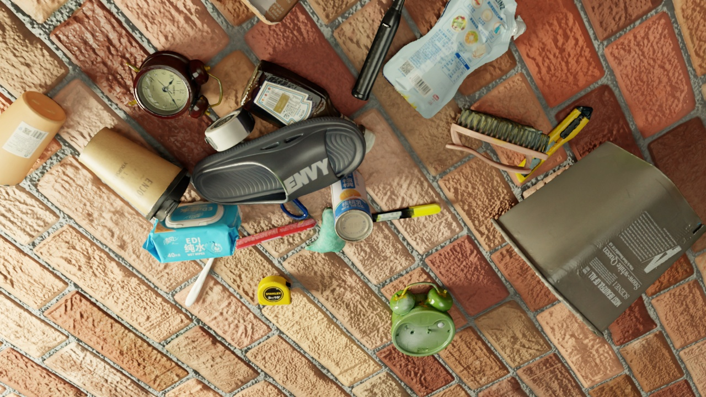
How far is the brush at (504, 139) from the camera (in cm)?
74.8
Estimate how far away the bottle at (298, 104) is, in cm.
71.7
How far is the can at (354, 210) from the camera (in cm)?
74.2
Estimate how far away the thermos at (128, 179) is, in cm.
72.5
